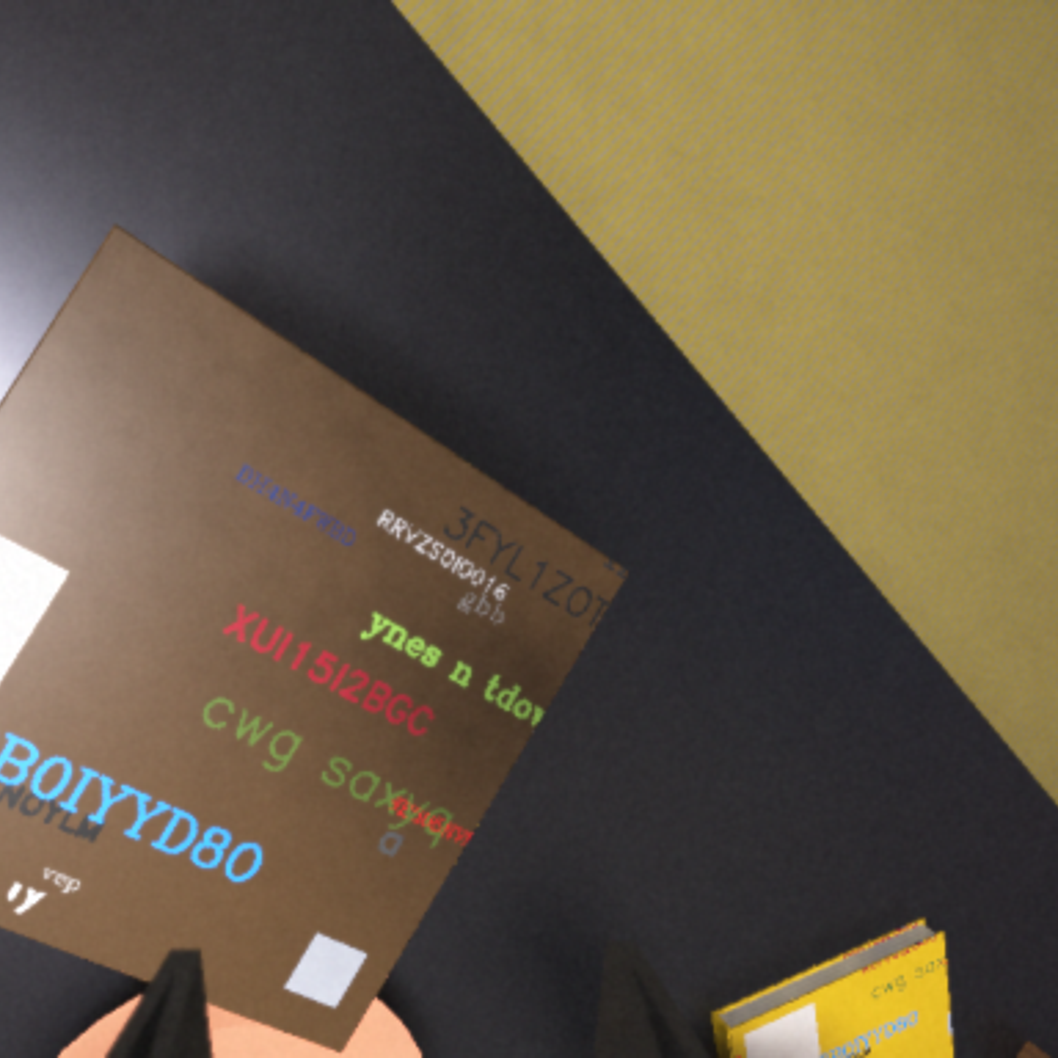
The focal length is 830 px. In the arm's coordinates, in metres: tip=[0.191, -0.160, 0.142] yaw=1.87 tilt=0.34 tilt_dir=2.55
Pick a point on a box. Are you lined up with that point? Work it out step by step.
Box: at (191, 662)
Going straight down, the gripper lands at: (266, 668)
Error right in the image ≈ -0.019 m
Error up in the image ≈ 0.003 m
Image right, in the arm's axes = (cos(yaw), sin(yaw)) = (cos(1.87), sin(1.87)) = (-0.295, 0.956)
Image up, in the arm's axes = (-sin(yaw), cos(yaw)) = (-0.956, -0.295)
Move = error right × image right + error up × image up = -0.019 × (-0.295, 0.956) + 0.003 × (-0.956, -0.295) = (0.003, -0.019) m
New position = tip + move = (0.191, -0.160) + (0.003, -0.019) = (0.194, -0.179) m
Distance to move = √(0.003² + (-0.019)²) = 0.019 m
Lined up (within 0.02 m)? 0.019 < 0.02, so yes
